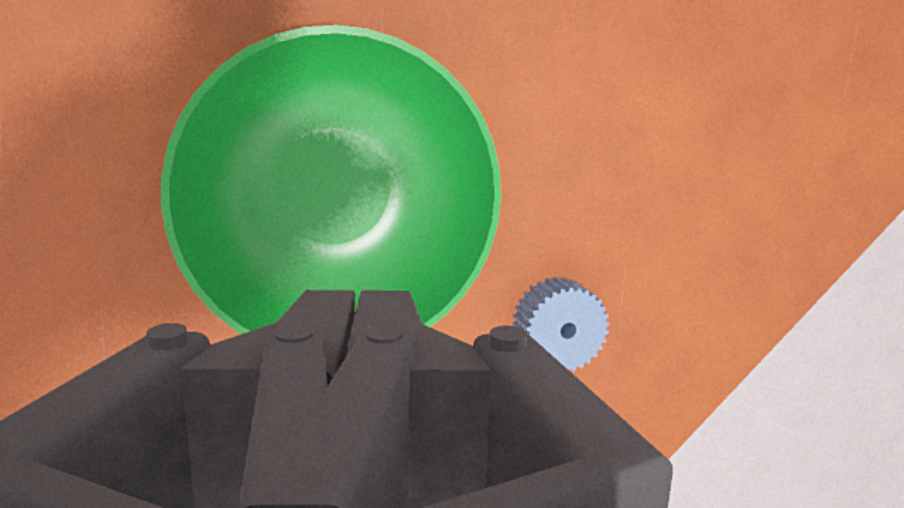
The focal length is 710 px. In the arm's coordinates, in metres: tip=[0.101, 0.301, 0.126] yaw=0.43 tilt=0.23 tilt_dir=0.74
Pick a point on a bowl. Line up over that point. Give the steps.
Bowl: at (329, 177)
Where the gripper would land: (294, 176)
Gap right in the image ≈ 0.016 m
Gap up in the image ≈ -0.001 m
Image right, in the arm's axes = (cos(yaw), sin(yaw)) = (cos(0.43), sin(0.43)) = (0.909, 0.417)
Image up, in the arm's axes = (-sin(yaw), cos(yaw)) = (-0.417, 0.909)
Move = gap right × image right + gap up × image up = 0.016 × (0.909, 0.417) + (-0.001) × (-0.417, 0.909) = (0.015, 0.006) m
New position = tip + move = (0.101, 0.301) + (0.015, 0.006) = (0.116, 0.307) m
Distance to move = √(0.015² + 0.006²) = 0.016 m
Lined up before moving (within 0.02 m)? 0.016 < 0.02, so yes
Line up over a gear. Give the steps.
Gear: at (564, 321)
Where the gripper would land: (294, 176)
Gap right in the image ≈ 0.129 m
Gap up in the image ≈ -0.072 m
Image right, in the arm's axes = (cos(yaw), sin(yaw)) = (cos(0.43), sin(0.43)) = (0.909, 0.417)
Image up, in the arm's axes = (-sin(yaw), cos(yaw)) = (-0.417, 0.909)
Move = gap right × image right + gap up × image up = 0.129 × (0.909, 0.417) + (-0.072) × (-0.417, 0.909) = (0.147, -0.012) m
New position = tip + move = (0.101, 0.301) + (0.147, -0.012) = (0.248, 0.289) m
Distance to move = √(0.147² + (-0.012)²) = 0.147 m
Lined up before moving (within 0.02 m)? 0.147 ≥ 0.02, so no
